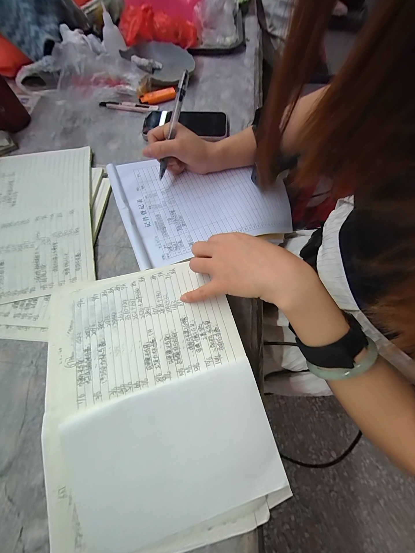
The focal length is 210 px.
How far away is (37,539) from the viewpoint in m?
0.20

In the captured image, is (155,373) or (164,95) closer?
(155,373)

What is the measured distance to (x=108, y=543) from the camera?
196 mm

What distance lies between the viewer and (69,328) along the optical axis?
246 millimetres

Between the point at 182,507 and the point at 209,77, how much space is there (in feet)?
2.41

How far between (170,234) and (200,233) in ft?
0.15

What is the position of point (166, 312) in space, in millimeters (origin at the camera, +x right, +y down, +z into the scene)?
(-50, 44, 252)

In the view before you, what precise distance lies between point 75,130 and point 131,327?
0.44m

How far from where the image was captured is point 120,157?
39.9 centimetres

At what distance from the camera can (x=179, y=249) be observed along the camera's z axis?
0.31 meters

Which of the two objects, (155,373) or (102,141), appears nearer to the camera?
(155,373)

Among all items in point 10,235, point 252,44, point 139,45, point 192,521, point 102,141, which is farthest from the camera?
point 252,44

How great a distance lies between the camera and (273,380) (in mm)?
381

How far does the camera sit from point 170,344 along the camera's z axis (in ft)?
0.78

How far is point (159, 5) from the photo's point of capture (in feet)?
1.45

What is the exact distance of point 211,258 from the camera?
23.0cm

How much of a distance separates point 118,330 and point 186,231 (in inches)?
6.74

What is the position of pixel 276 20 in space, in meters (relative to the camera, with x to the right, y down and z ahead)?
(0.275, -1.024, 0.838)

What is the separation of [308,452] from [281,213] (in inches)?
38.93

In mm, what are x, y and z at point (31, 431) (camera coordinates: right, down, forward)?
(-200, 175, 237)

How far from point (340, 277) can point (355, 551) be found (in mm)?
1190

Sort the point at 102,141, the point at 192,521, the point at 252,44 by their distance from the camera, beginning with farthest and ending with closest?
the point at 252,44 > the point at 102,141 > the point at 192,521
